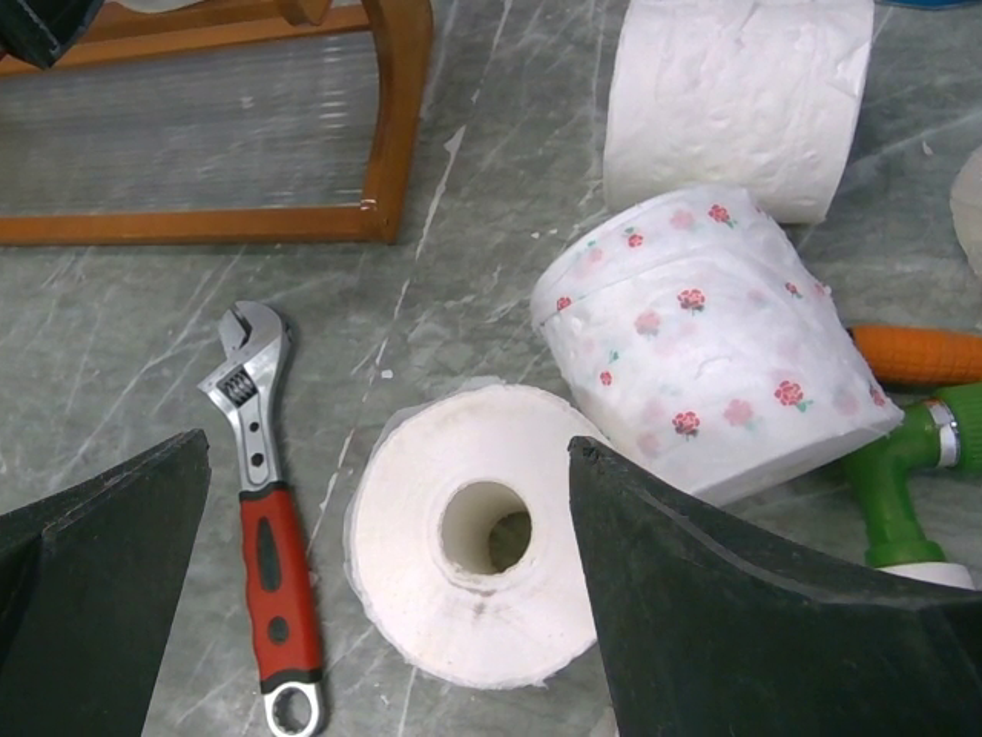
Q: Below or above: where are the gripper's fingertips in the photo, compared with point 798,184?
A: The gripper's fingertips appear below point 798,184 in the photo.
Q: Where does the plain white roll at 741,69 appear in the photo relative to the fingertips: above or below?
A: In the photo, the plain white roll at 741,69 is above the fingertips.
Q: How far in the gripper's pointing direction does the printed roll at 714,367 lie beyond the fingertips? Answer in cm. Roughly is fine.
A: Ignoring sideways offset, the printed roll at 714,367 is ahead of the fingertips along the tool axis by 8 centimetres.
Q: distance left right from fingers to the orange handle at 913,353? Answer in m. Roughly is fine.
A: Measured sideways from the fingers, the position of the orange handle at 913,353 is 0.23 metres to the right.
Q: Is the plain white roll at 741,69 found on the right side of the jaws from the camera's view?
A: Yep.
